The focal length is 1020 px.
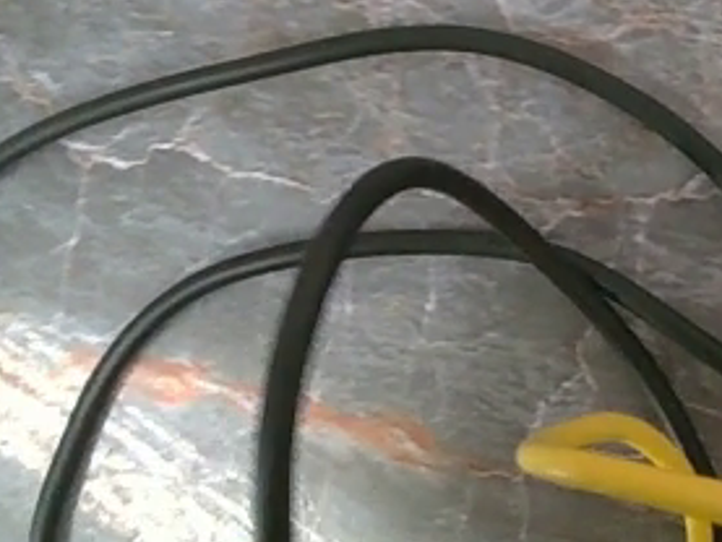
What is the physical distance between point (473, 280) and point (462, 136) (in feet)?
0.061

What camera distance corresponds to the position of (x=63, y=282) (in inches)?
5.76

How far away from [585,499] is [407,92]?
5.7cm

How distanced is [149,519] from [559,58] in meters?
0.082

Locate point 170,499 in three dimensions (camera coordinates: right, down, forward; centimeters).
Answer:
(-2.5, 3.0, 14.3)

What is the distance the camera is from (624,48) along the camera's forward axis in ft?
0.406

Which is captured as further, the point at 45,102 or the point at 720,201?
the point at 45,102

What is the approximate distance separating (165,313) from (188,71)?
32mm

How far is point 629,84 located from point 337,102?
0.038 meters

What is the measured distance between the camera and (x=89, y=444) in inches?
5.75

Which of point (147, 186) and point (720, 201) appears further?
point (147, 186)

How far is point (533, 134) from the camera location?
12.8cm

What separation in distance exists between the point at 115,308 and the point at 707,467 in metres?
0.081

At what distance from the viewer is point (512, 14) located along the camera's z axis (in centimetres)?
12.8

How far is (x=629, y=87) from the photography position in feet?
0.398

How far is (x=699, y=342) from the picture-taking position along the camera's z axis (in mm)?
122

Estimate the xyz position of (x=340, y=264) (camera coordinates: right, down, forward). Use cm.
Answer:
(-0.2, -0.1, 13.4)

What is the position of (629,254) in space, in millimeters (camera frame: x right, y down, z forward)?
(34, -2, 125)

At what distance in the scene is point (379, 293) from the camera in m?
0.134

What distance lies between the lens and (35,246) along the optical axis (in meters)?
0.147
